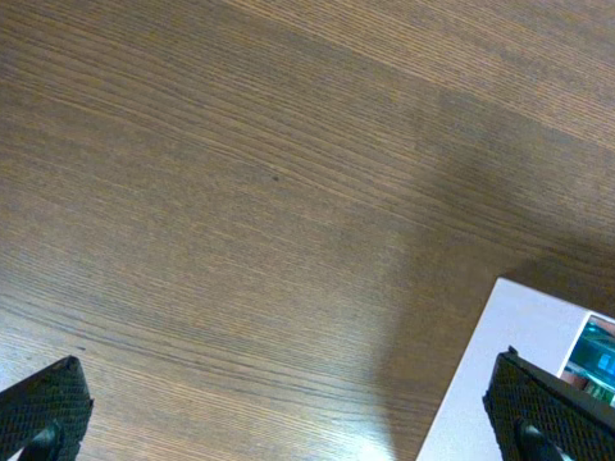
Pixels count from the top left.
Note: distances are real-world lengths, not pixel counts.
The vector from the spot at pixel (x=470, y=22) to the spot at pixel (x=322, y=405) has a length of 31.9 cm.
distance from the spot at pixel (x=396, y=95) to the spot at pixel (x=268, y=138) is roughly 10.2 cm
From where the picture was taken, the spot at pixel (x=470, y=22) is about 31.8 cm away.
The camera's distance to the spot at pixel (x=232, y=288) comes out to 31.7 cm.
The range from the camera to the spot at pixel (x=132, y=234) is 30.6 cm.
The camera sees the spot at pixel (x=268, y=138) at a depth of 31.0 cm.
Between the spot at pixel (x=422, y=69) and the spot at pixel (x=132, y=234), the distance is 25.1 cm.
